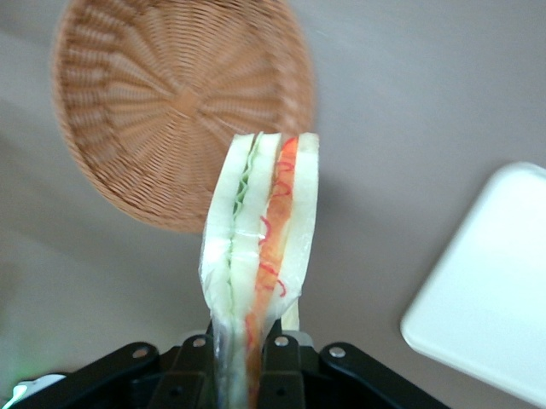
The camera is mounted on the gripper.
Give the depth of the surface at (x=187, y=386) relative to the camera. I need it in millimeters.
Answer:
87
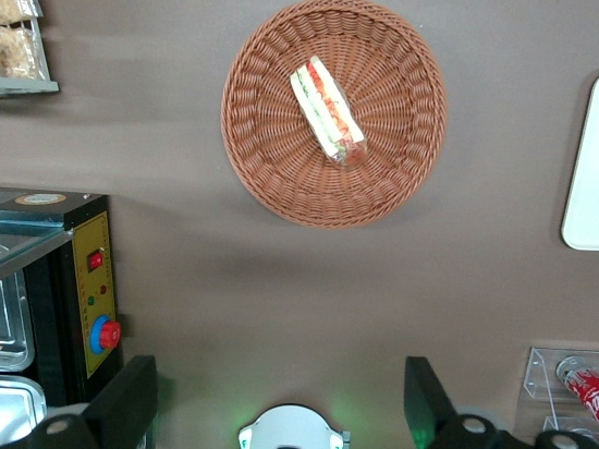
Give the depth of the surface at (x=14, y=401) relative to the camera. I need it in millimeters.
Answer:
578
